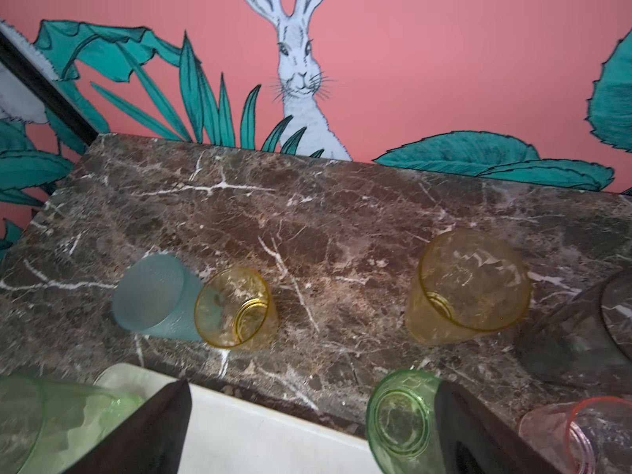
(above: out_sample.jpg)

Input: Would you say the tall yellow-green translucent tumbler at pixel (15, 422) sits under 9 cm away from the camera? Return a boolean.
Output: false
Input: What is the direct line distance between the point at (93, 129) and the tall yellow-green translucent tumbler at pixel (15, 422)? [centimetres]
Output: 61.9 cm
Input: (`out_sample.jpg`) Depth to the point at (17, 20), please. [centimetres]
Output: 43.4 cm
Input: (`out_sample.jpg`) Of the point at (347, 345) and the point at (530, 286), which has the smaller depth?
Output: the point at (530, 286)
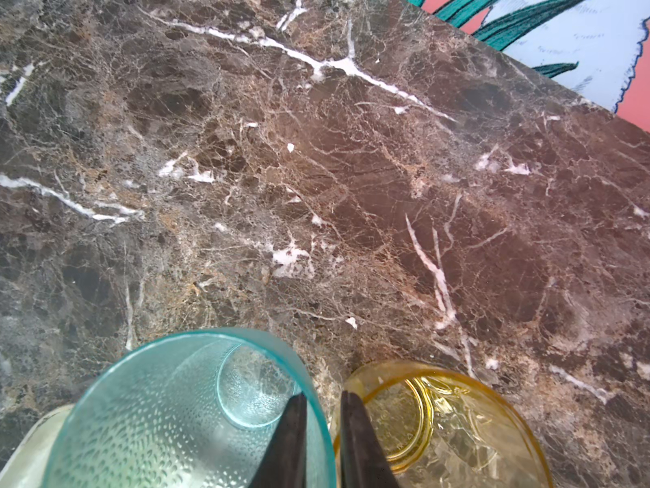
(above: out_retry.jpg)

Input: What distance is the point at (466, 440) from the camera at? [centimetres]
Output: 18.1 cm
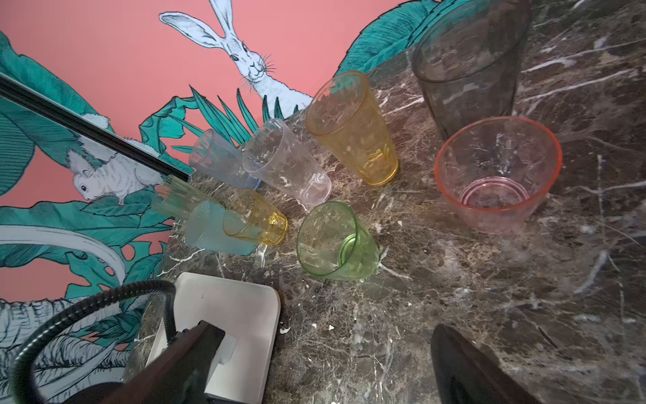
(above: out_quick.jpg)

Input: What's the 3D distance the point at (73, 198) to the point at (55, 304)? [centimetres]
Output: 25.7 cm
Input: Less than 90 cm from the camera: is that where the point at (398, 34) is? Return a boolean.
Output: true
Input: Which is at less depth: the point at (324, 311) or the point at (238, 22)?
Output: the point at (324, 311)
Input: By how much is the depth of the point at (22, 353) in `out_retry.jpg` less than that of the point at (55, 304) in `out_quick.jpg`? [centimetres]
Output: 37.2 cm
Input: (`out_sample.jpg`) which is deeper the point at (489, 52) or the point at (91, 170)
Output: the point at (91, 170)
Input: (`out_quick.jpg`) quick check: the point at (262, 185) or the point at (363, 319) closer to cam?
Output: the point at (363, 319)
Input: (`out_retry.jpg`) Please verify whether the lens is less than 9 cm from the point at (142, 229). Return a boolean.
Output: false
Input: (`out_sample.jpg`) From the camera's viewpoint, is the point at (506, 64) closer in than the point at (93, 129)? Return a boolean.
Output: true
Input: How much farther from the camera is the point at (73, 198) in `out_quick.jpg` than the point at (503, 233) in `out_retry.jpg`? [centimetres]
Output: 41.1 cm
